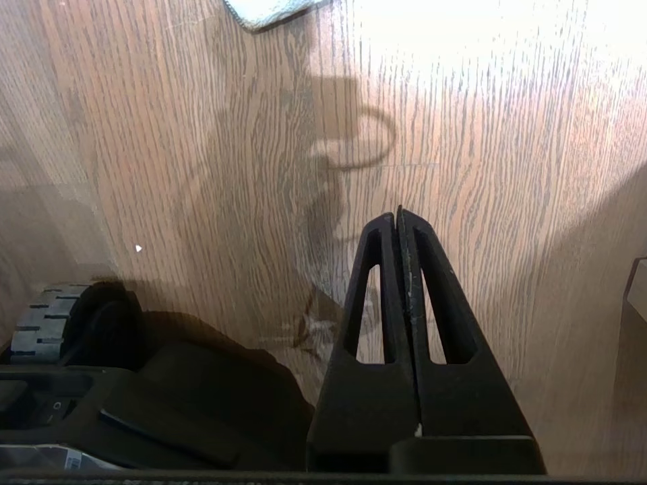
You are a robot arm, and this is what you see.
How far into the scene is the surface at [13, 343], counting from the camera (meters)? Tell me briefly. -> Looks like 0.44 meters.
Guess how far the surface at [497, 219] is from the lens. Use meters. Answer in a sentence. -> I'd say 0.46 meters.
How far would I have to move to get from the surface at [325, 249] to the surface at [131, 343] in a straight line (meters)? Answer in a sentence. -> They're about 0.25 meters apart.
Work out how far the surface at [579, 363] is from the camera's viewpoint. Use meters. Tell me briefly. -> Somewhere near 0.53 meters.
